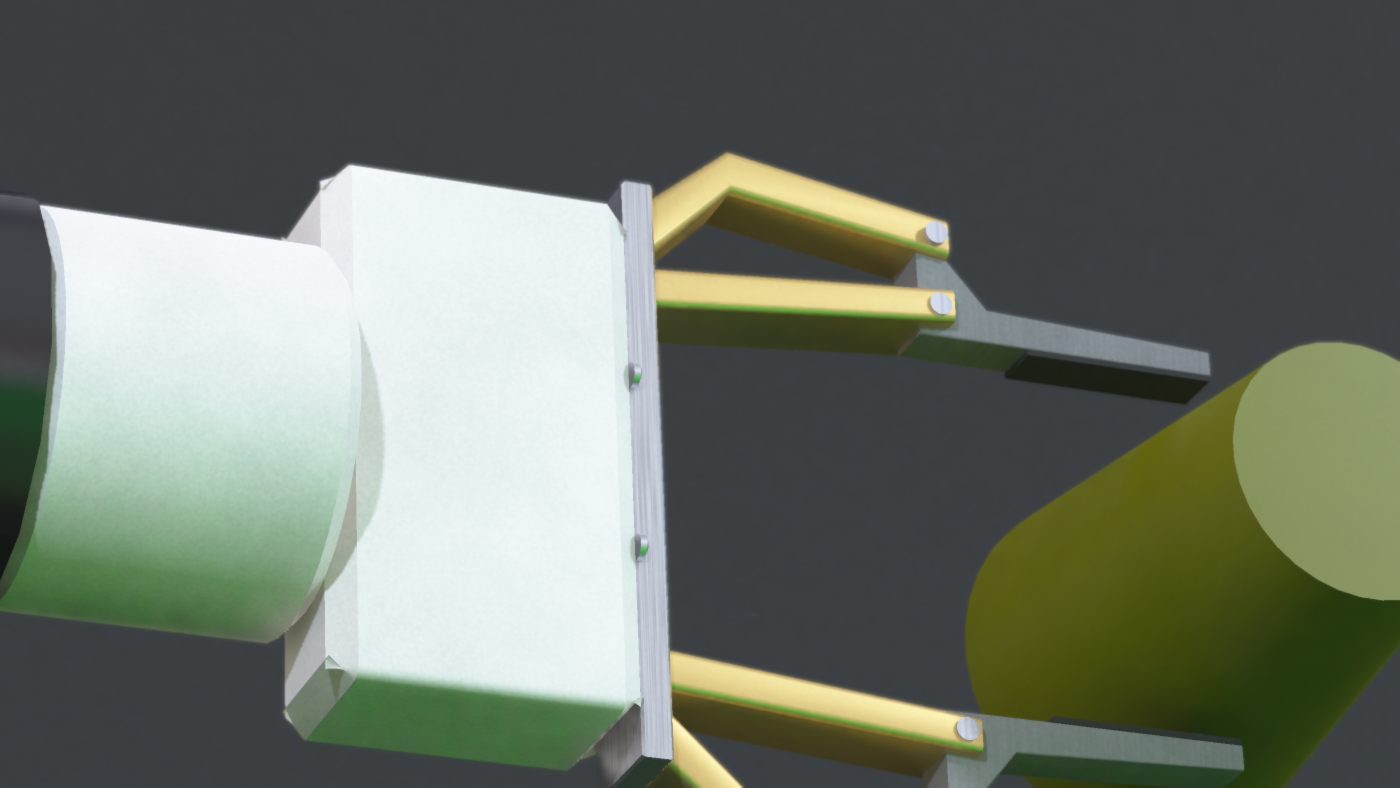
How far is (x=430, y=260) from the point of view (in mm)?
1040

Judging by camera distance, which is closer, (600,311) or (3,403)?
(3,403)

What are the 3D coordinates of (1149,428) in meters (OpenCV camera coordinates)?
(0.142, 0.011, 1.847)

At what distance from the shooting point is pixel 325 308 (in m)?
1.006

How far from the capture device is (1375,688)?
1.766m

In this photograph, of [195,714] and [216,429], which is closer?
[216,429]

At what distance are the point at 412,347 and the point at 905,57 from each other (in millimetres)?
979

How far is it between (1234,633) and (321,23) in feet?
2.812

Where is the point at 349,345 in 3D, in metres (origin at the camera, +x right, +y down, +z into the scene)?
(-0.060, -0.008, 1.003)

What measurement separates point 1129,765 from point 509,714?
4.80 inches

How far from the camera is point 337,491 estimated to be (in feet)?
3.275

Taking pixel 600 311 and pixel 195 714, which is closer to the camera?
pixel 600 311

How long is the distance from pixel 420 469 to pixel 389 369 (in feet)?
0.064

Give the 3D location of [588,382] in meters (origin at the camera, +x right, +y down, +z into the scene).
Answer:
(-0.020, -0.002, 1.041)

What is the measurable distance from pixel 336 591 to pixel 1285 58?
1136 millimetres

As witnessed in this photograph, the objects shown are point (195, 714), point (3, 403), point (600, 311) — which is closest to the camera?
point (3, 403)

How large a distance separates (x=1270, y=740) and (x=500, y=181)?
774 millimetres

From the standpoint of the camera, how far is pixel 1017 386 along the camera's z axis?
1840 millimetres

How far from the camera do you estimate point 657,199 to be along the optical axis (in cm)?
107.4

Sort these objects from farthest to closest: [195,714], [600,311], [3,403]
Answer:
[195,714], [600,311], [3,403]

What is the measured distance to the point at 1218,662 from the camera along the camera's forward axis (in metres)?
1.069

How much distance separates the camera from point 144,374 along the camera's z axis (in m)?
0.986

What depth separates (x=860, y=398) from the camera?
180.0 cm
